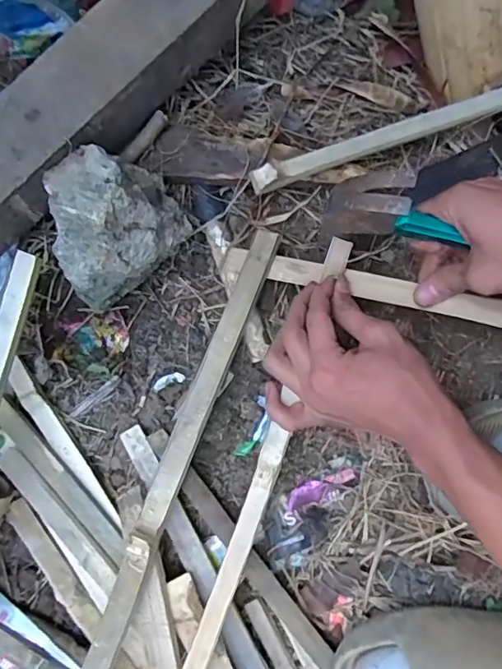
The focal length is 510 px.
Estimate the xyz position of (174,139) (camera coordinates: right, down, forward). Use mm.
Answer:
(-64, -163, 430)

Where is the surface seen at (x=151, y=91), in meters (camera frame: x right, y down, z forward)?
(-0.076, -0.187, 0.396)

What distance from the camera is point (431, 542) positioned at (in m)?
0.41

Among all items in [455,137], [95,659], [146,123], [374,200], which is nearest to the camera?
[374,200]

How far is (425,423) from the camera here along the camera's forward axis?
33.8 cm

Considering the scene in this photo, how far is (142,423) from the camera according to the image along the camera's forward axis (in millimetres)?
422

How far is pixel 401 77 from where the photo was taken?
507 mm

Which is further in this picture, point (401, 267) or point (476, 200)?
point (401, 267)

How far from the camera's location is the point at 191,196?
44.8 cm

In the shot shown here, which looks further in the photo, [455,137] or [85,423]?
[455,137]

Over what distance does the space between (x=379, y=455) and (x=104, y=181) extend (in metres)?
0.30

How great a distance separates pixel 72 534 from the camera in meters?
0.40

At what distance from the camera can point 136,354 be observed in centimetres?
43.0

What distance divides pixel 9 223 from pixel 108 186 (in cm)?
8.9

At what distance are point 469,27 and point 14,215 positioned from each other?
1.344 feet

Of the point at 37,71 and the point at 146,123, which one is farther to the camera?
the point at 146,123

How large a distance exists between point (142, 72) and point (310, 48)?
0.649 ft

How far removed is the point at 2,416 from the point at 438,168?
0.43m

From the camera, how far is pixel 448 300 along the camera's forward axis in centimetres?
39.4

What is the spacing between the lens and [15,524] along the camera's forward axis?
1.332ft

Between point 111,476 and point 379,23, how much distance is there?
0.50 meters

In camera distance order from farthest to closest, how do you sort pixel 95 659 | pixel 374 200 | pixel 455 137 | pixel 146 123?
pixel 455 137, pixel 146 123, pixel 95 659, pixel 374 200

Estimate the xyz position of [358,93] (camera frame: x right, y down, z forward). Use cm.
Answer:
(10.0, -22.5, 48.0)
